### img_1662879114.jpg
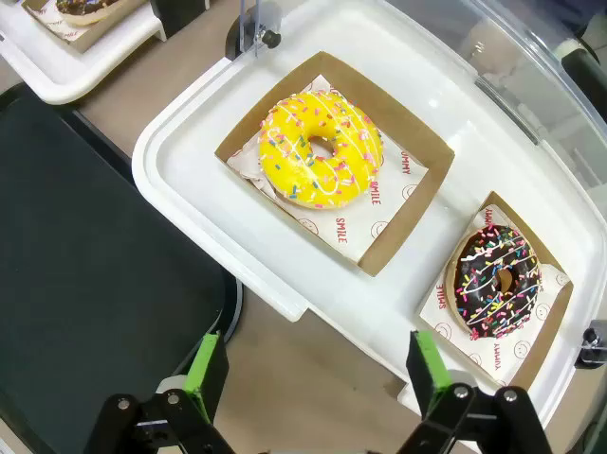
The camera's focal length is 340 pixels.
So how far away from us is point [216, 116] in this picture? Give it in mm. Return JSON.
{"estimate_mm": 257}

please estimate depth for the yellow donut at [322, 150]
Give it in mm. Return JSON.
{"estimate_mm": 255}

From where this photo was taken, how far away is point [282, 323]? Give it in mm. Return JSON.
{"estimate_mm": 248}

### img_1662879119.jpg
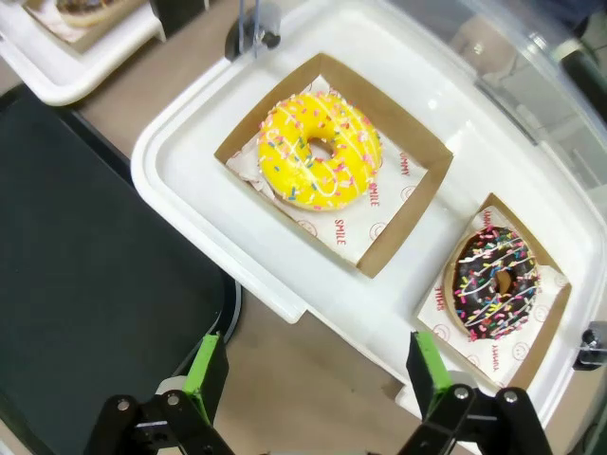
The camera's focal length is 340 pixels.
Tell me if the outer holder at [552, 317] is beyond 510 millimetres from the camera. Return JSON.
{"estimate": false}

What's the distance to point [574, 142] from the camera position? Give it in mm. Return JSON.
{"estimate_mm": 263}

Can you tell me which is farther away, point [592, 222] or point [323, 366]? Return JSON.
{"estimate": "point [592, 222]"}

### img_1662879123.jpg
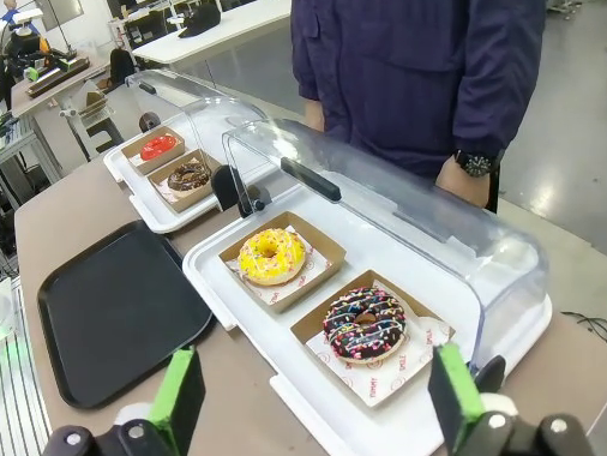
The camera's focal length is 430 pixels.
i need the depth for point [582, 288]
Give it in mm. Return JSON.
{"estimate_mm": 1207}

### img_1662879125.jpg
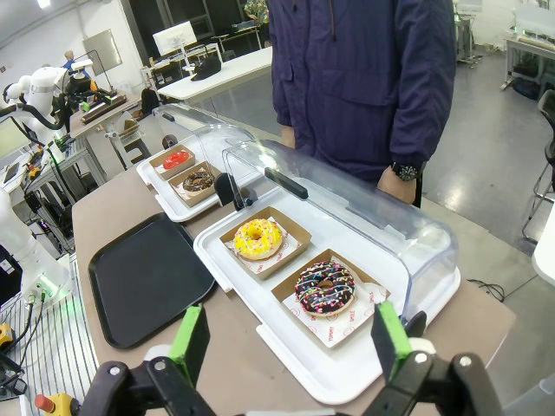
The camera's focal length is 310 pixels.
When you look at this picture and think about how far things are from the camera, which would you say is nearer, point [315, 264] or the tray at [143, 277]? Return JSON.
{"estimate": "point [315, 264]"}

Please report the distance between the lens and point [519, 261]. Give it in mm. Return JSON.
{"estimate_mm": 1128}

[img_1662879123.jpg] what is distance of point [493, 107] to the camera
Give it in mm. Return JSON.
{"estimate_mm": 487}

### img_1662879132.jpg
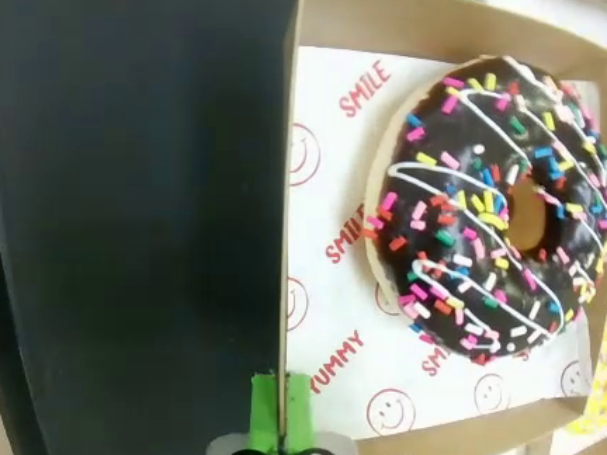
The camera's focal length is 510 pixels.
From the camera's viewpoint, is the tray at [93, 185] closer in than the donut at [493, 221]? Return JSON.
{"estimate": false}

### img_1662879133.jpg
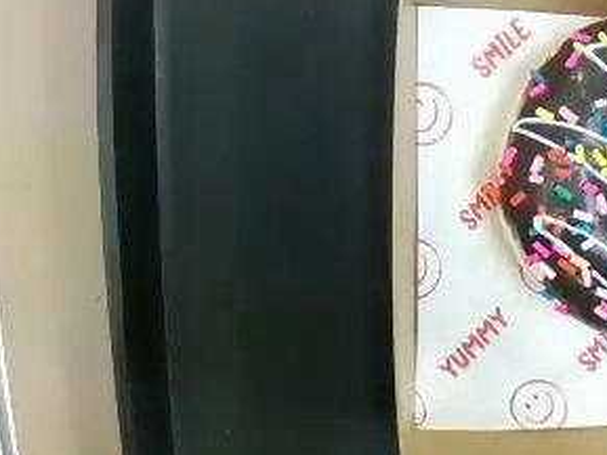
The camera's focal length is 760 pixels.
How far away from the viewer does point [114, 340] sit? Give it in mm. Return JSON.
{"estimate_mm": 218}

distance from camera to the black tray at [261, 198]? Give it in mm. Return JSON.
{"estimate_mm": 225}

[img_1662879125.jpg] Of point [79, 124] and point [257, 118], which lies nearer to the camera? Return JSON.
{"estimate": "point [79, 124]"}

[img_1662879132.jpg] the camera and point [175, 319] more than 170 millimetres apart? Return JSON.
{"estimate": true}

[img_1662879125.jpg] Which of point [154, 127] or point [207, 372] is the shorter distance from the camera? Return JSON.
{"estimate": "point [207, 372]"}

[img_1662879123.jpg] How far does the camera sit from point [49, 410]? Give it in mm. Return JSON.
{"estimate_mm": 498}

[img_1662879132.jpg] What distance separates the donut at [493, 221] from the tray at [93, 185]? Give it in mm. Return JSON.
{"estimate_mm": 162}

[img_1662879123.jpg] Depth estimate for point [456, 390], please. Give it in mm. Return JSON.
{"estimate_mm": 107}

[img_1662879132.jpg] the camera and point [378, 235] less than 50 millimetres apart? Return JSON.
{"estimate": false}

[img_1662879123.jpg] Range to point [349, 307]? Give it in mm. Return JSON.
{"estimate_mm": 480}

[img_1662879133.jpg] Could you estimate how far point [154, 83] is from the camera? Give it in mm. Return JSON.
{"estimate_mm": 220}

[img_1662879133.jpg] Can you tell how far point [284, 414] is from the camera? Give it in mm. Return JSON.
{"estimate_mm": 232}

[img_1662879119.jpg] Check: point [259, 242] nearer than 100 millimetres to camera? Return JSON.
{"estimate": false}

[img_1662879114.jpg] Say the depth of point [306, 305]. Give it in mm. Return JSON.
{"estimate_mm": 229}

